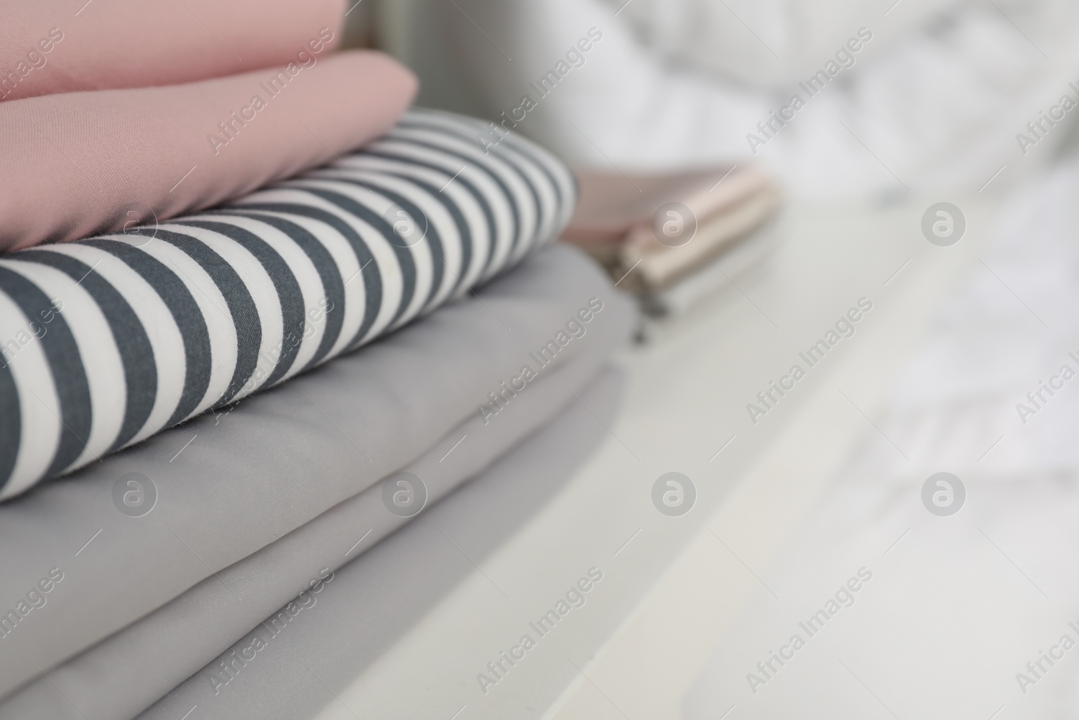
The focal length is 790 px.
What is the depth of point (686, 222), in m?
0.49
